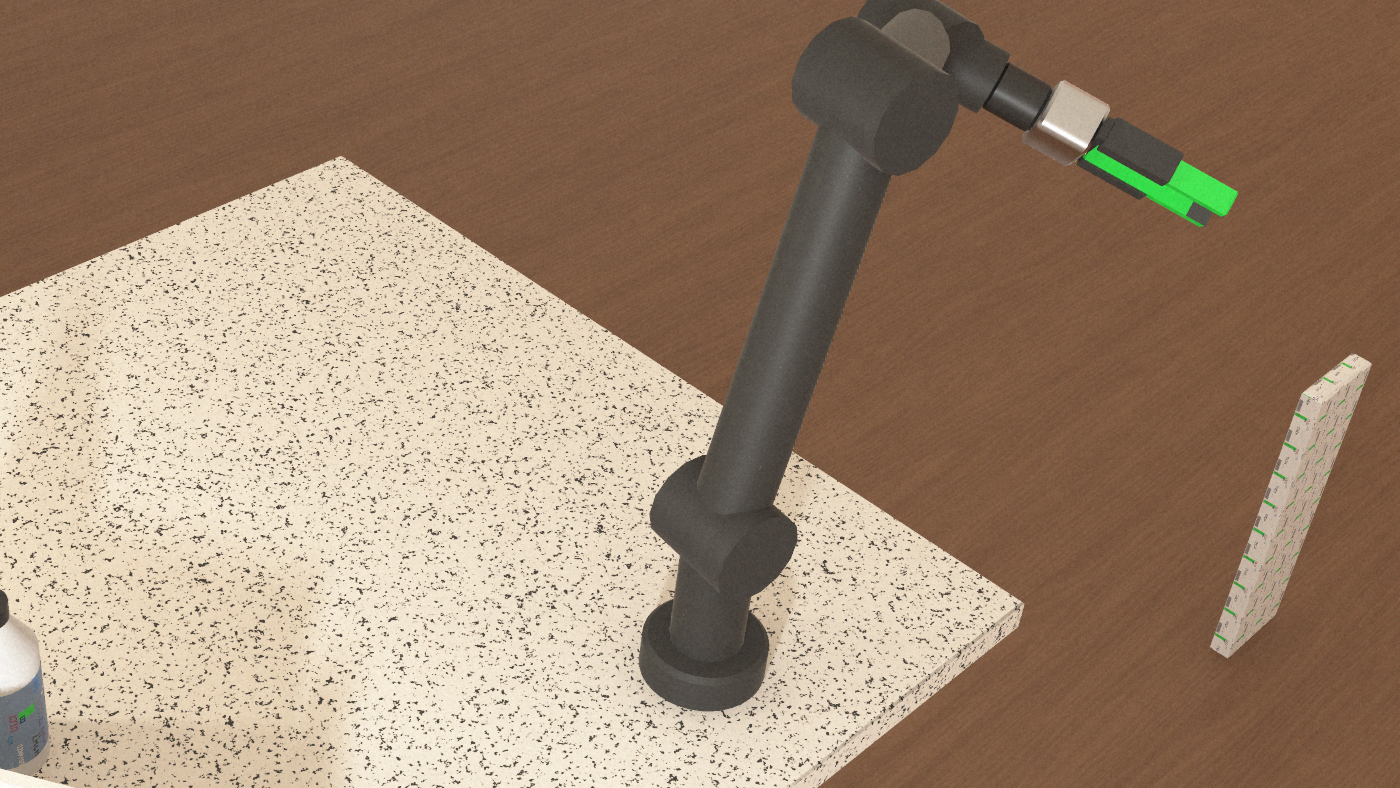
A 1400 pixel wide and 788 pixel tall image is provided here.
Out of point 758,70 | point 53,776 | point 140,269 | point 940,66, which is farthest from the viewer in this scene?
point 758,70

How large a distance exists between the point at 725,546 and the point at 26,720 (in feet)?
1.583

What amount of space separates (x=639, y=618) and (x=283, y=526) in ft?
0.959

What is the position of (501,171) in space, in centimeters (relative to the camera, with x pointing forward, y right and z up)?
(380.9, -35.9, 40.2)

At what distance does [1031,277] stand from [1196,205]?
199.8cm

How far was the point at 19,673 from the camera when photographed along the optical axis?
1.378 meters

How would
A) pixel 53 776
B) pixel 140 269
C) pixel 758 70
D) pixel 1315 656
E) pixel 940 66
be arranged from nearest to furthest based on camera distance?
pixel 53 776 < pixel 940 66 < pixel 140 269 < pixel 1315 656 < pixel 758 70

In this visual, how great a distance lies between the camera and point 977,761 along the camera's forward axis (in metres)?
2.799

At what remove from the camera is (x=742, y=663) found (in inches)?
60.98

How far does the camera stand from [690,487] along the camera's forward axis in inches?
58.46

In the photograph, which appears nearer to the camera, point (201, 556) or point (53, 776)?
point (53, 776)

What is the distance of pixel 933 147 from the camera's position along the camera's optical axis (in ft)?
4.402

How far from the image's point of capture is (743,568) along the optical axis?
1474 millimetres

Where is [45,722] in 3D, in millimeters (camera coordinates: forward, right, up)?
(1435, -445, -224)

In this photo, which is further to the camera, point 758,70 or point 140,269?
point 758,70

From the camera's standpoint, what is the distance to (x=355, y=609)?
62.92 inches

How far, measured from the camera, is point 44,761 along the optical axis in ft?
4.747

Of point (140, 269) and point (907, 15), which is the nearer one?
point (907, 15)

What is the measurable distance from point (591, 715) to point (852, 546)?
292 mm

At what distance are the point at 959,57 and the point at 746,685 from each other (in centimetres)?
53.0

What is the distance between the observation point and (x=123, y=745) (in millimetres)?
1469

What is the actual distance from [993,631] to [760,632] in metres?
0.207

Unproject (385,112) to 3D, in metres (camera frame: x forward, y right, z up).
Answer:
(3.925, -0.585, 0.524)
